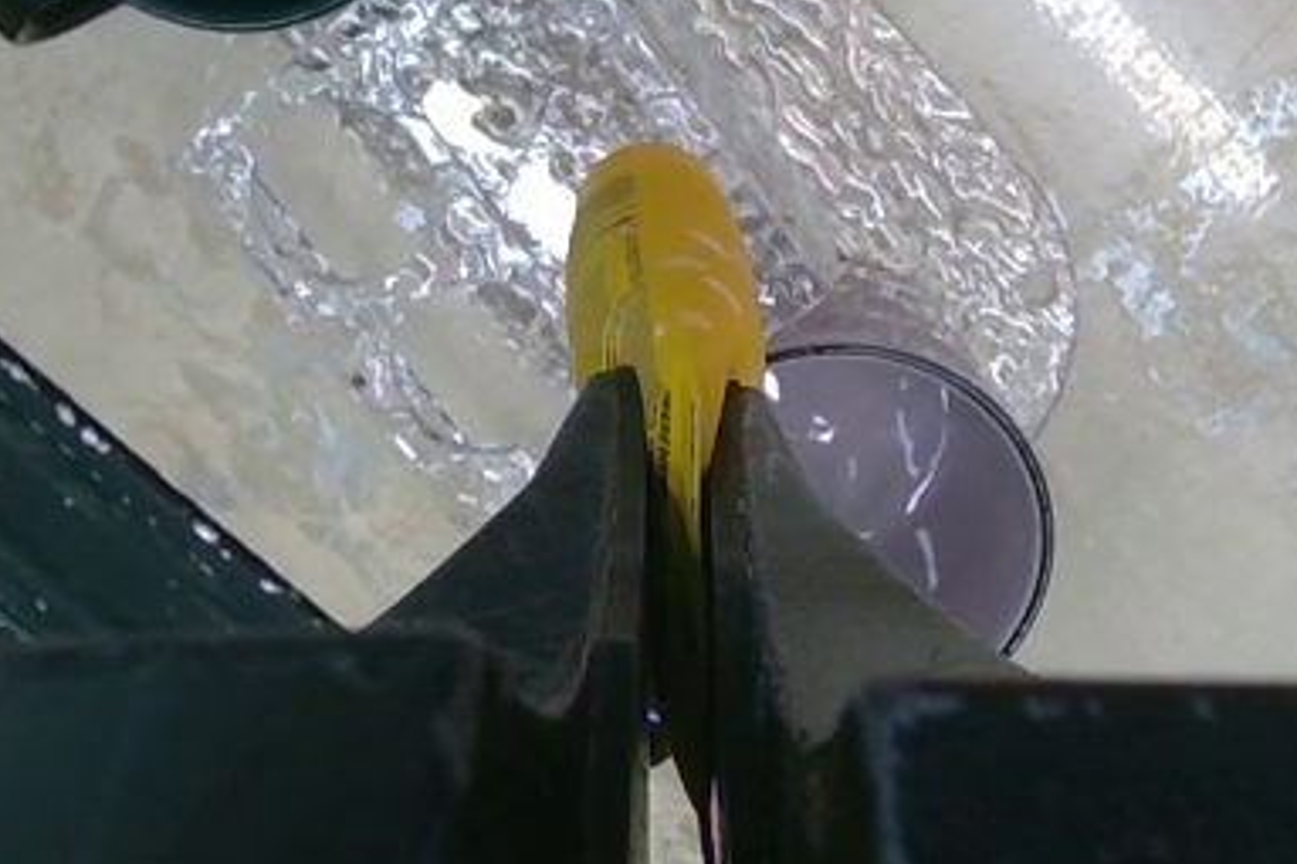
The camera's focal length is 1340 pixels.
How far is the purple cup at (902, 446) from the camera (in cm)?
28.1
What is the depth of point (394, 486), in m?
0.373
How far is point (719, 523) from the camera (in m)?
0.101
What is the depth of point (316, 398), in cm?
36.7
